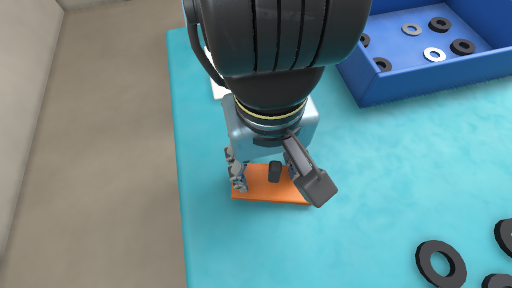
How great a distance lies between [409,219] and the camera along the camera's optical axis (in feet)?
1.128

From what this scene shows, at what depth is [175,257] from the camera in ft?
3.314

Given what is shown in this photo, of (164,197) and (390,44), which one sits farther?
(164,197)

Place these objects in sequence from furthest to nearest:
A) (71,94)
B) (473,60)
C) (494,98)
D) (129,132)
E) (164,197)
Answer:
(71,94)
(129,132)
(164,197)
(494,98)
(473,60)

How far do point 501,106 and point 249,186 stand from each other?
0.509m

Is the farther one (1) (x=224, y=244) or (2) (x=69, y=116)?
(2) (x=69, y=116)

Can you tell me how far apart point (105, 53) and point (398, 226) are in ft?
6.530

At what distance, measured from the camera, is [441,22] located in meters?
0.537

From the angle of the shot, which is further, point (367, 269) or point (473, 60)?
point (473, 60)

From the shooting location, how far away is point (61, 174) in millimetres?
1205

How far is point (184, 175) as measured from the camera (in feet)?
1.259

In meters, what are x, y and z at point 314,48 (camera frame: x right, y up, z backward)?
(0.029, 0.047, -0.112)

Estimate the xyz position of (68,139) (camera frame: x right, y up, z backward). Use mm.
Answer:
(-1081, 26, -1305)

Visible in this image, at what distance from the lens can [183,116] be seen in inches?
17.33

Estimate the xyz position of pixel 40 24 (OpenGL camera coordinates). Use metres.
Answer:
(-1.498, 0.831, -1.573)

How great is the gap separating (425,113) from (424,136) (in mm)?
54

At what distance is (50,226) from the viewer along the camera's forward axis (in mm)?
1083

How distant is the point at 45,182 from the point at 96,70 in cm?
79.8

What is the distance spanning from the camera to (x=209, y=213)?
354 mm

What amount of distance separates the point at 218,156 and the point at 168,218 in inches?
33.29

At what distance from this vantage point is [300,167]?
192 mm

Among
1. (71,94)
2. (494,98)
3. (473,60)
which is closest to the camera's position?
(473,60)

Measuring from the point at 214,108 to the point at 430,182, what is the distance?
39.8cm
